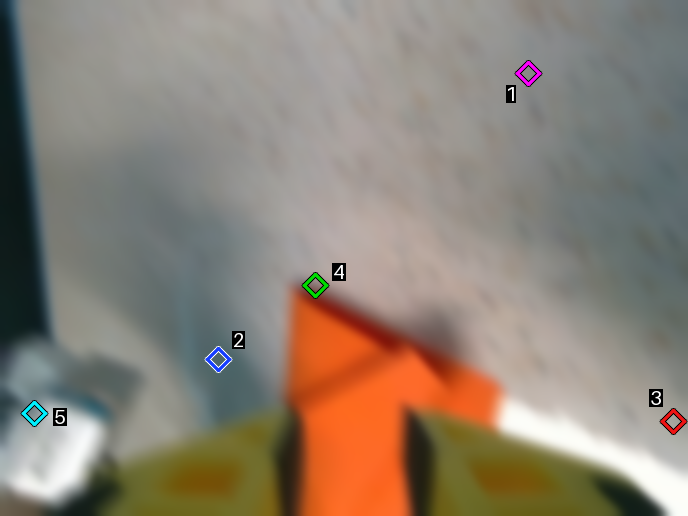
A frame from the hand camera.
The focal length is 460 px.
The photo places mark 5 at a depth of 15.9 centimetres.
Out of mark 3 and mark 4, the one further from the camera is mark 4.
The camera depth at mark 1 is 11.3 centimetres.
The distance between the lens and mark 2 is 25.1 centimetres.
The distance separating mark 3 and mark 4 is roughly 12.1 centimetres.
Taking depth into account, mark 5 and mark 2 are 10.0 centimetres apart.
